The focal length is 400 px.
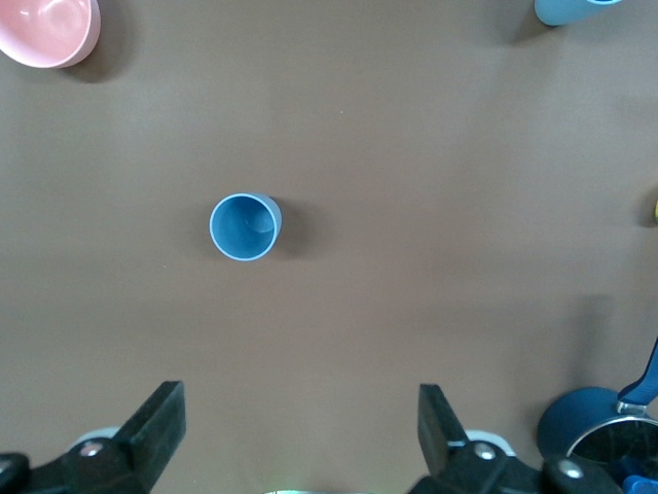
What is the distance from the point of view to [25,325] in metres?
0.61

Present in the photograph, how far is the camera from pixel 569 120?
521mm

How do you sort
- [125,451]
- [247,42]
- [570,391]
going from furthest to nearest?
[570,391], [247,42], [125,451]

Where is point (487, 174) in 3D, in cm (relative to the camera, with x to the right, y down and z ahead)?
(21.2, -10.1, 53.9)

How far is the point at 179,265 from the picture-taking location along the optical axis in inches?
22.93

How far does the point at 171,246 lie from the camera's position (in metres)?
0.58

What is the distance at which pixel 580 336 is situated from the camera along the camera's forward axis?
1.913 feet

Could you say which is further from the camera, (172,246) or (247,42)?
(172,246)

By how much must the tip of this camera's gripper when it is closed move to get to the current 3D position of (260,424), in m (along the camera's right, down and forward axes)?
(-0.103, 0.222, 0.470)

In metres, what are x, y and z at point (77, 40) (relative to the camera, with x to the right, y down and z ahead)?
(-0.330, -0.270, 0.512)

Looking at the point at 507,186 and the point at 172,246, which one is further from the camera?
the point at 172,246

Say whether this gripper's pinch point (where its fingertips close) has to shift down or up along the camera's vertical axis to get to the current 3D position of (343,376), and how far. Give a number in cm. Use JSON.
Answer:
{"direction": "down", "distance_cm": 13.6}

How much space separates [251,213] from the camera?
1.815ft

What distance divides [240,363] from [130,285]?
203mm

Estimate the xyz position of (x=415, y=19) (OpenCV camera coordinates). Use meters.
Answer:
(0.107, -0.291, 0.501)

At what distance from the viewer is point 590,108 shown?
1.694 feet

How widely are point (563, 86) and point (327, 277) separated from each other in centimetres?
40.3

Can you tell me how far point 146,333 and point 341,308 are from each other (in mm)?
303

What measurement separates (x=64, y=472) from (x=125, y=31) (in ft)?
1.89

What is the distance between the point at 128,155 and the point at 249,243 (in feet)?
0.71

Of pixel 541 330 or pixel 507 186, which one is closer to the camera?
pixel 507 186

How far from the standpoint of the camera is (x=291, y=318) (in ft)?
1.95

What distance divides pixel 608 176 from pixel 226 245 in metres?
0.51

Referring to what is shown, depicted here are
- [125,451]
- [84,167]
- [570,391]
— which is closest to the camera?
[125,451]

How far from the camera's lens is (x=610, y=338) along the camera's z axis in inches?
22.93

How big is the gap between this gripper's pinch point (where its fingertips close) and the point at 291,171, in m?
0.42

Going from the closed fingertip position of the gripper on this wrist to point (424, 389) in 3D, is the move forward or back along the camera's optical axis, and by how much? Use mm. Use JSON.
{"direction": "back", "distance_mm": 20}
